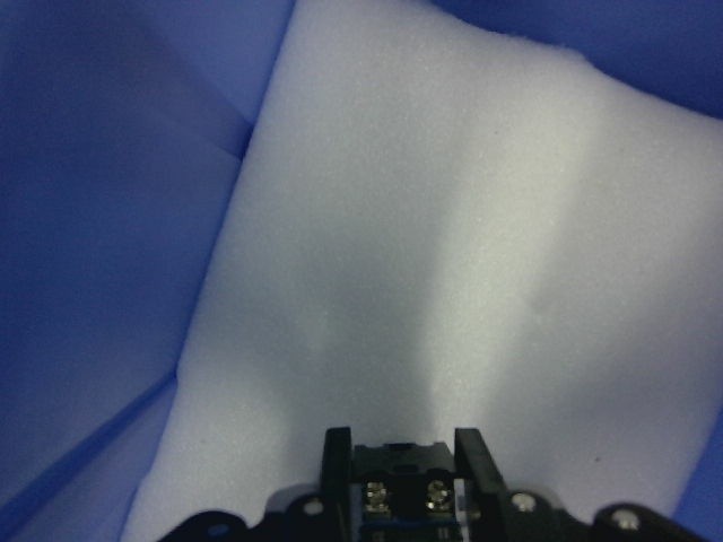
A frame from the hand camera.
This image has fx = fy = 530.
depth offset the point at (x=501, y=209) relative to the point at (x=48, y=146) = 10.0 cm
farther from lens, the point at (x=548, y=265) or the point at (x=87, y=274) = the point at (x=548, y=265)
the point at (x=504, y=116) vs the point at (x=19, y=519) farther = the point at (x=504, y=116)
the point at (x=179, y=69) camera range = 10.0 cm
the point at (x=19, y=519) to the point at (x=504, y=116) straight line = 15.8 cm
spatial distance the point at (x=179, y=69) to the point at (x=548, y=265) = 12.3 cm
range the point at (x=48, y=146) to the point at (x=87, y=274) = 2.9 cm
